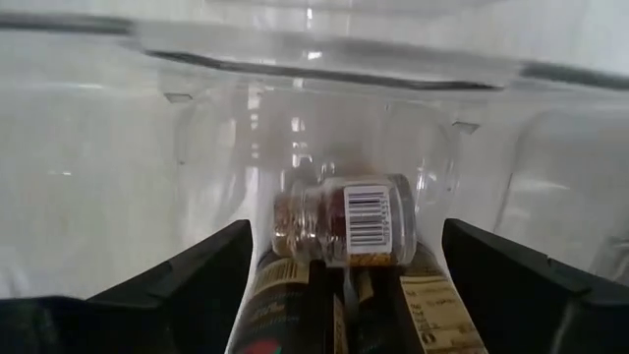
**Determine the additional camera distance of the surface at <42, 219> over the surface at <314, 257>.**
Roughly 35mm.

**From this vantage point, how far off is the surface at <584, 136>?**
The surface at <584, 136> sits about 164mm away.

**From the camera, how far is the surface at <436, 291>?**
130mm from the camera.

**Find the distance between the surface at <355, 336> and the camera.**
126mm from the camera.

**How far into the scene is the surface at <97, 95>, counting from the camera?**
Roughly 161mm.

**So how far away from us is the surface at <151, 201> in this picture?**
I'd estimate 177mm.

